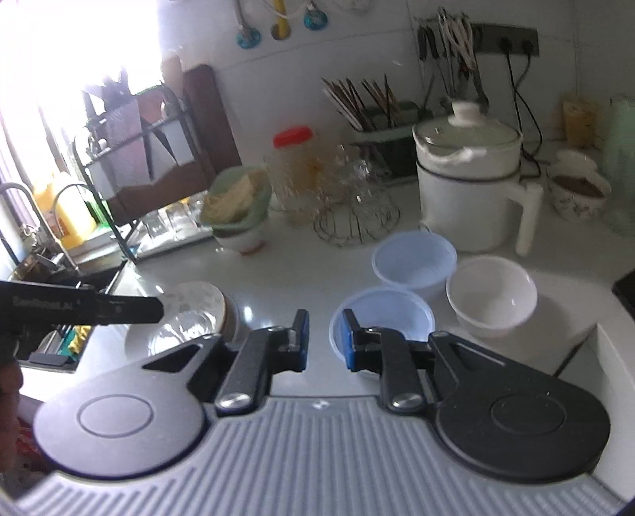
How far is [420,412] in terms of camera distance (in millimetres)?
53

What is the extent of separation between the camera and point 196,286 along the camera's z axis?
449 millimetres

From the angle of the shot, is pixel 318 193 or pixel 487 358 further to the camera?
pixel 318 193

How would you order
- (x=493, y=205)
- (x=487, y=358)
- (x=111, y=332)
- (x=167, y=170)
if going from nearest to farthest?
(x=487, y=358) → (x=493, y=205) → (x=111, y=332) → (x=167, y=170)

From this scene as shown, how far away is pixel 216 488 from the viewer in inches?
1.25

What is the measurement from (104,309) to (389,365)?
5.81 inches

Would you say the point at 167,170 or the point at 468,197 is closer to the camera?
the point at 468,197

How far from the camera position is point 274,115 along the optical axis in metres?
0.647

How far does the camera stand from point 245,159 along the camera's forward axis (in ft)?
2.288

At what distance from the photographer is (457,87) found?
21.19 inches

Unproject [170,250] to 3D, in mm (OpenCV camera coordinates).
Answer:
(-377, 12, 659)

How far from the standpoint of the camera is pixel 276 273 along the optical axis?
507mm

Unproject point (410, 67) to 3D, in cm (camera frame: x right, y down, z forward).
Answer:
(21.0, -42.9, 59.4)

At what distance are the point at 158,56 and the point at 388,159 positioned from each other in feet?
2.041

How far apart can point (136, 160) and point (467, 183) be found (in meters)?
0.625

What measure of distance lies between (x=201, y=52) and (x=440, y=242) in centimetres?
65.7

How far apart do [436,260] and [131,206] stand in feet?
2.302

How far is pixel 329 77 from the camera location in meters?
0.606

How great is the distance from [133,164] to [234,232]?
0.296 meters

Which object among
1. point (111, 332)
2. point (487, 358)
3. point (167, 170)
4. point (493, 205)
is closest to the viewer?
point (487, 358)

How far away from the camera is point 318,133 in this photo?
0.647m

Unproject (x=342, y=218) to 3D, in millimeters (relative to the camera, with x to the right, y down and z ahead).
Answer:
(40, -56, 596)
